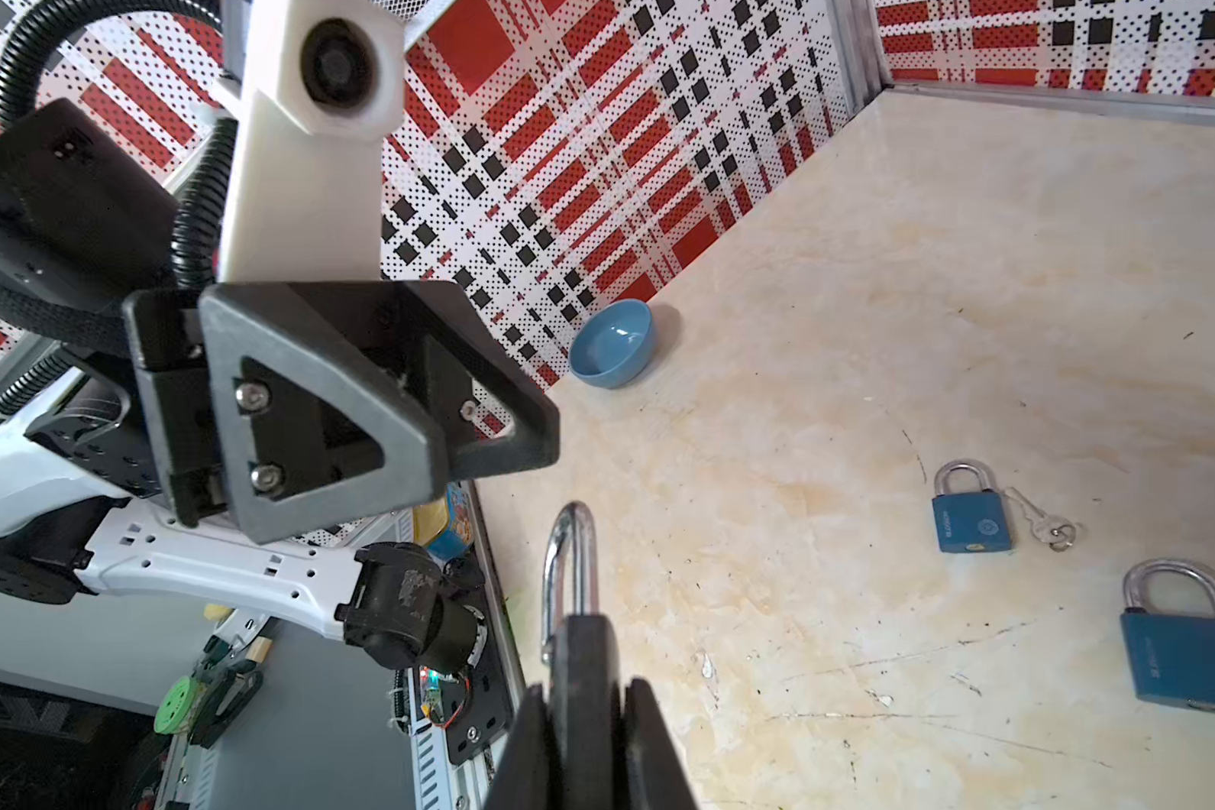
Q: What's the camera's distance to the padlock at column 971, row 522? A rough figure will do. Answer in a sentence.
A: In this image, the depth of the padlock at column 971, row 522 is roughly 33cm.
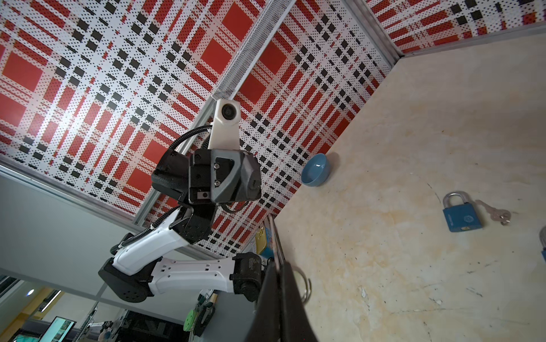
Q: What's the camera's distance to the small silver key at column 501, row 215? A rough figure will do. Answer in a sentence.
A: In this image, the depth of the small silver key at column 501, row 215 is roughly 27cm.
